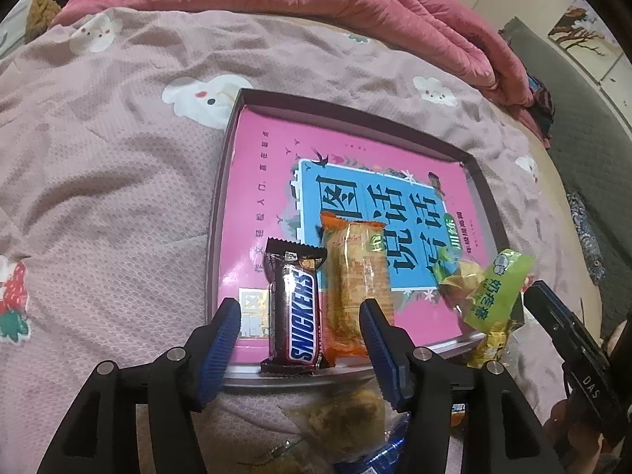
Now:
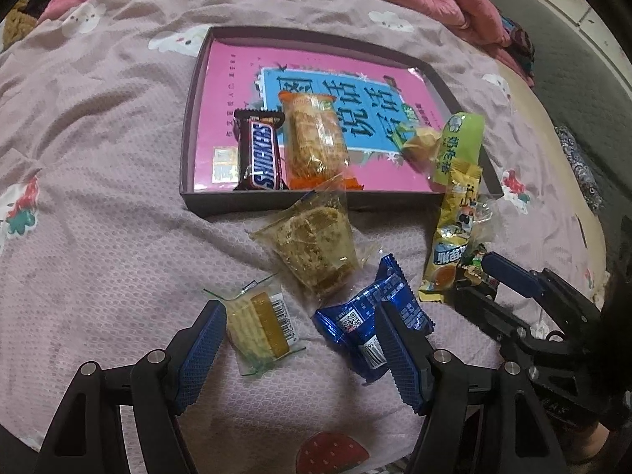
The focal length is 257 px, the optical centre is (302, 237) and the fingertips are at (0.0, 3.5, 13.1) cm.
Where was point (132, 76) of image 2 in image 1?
[138, 149]
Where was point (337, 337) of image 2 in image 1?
out of view
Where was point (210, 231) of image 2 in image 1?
[239, 405]
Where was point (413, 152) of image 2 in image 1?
[451, 289]
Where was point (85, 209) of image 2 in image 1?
[88, 353]
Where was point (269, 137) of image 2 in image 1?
[310, 294]
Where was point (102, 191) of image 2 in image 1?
[104, 329]
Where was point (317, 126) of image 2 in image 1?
[365, 279]
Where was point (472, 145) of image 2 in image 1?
[511, 293]
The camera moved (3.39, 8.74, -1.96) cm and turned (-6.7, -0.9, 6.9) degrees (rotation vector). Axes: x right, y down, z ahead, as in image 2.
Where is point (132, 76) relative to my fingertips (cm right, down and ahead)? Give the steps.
Match in image 1: (138, 149)
Lens distortion: too large to triangulate
Depth ≈ 17.4 cm
Right of the camera ≈ -16.7 cm
Down from the camera ≈ -15.9 cm
From the fingertips = (right, down, depth) - fingertips = (-16.7, -15.9, 17.4) - (0.0, 3.5, 13.1) = (-16.7, -19.4, 4.3) cm
Between the fingers? no
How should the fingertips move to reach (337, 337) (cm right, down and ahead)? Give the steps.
Match in image 1: out of view, so can't triangulate
Depth ≈ 14.8 cm
Right of the camera ≈ 2.1 cm
Down from the camera ≈ 6.1 cm
From the fingertips = (right, down, depth) - fingertips = (2.1, 6.1, 14.8) - (0.0, 3.5, 13.1) = (2.1, 2.6, 1.7) cm
Between the fingers? no
